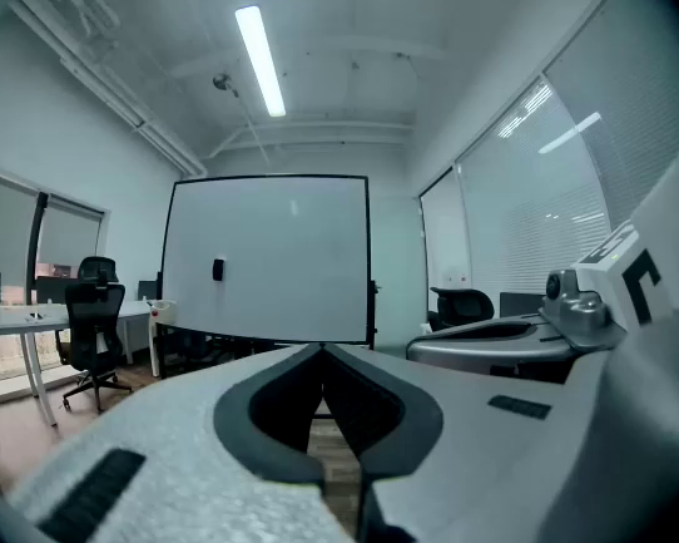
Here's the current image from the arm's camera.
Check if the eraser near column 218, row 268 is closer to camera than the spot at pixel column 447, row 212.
Yes.
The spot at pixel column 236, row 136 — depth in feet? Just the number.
7.3
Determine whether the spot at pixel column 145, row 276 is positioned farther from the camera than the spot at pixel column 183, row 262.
Yes.
